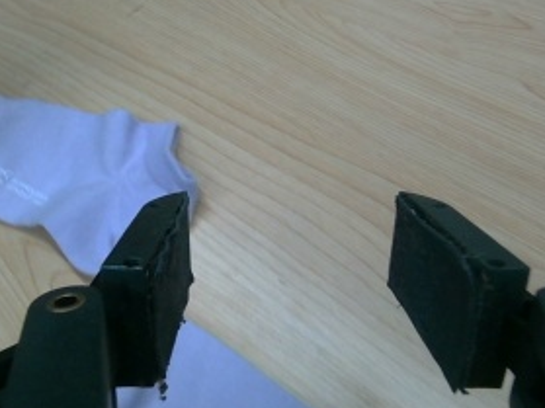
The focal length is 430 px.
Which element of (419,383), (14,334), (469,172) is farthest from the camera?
(469,172)

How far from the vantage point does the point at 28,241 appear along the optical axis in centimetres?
21.0

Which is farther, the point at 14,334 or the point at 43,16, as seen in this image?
the point at 43,16

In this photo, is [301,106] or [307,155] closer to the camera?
[307,155]

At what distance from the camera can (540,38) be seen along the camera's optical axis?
9.98 inches

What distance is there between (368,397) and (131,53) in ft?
0.840

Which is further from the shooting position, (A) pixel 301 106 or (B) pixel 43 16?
(B) pixel 43 16

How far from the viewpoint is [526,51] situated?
0.249m

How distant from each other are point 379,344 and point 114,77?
23.0cm

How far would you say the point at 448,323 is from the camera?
8.0 centimetres

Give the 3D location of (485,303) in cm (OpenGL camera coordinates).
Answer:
(3.5, -1.6, -7.1)

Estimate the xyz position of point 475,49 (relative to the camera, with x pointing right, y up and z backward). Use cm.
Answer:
(12.0, 9.2, -25.4)

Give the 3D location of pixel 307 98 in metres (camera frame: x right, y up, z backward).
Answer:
(0.020, 0.061, -0.246)

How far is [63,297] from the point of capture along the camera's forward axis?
6.8 cm

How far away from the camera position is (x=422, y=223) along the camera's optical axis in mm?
88

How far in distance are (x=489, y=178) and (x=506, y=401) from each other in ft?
0.321

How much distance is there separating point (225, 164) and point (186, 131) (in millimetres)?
36

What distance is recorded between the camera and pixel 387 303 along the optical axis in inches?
6.88

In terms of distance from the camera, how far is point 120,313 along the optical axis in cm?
7.0

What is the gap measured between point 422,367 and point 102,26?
1.014 feet

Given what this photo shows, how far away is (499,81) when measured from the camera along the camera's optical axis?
0.238 metres

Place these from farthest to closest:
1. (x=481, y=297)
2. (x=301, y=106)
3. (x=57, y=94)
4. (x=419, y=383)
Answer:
(x=57, y=94)
(x=301, y=106)
(x=419, y=383)
(x=481, y=297)

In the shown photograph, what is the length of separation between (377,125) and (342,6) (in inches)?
4.51
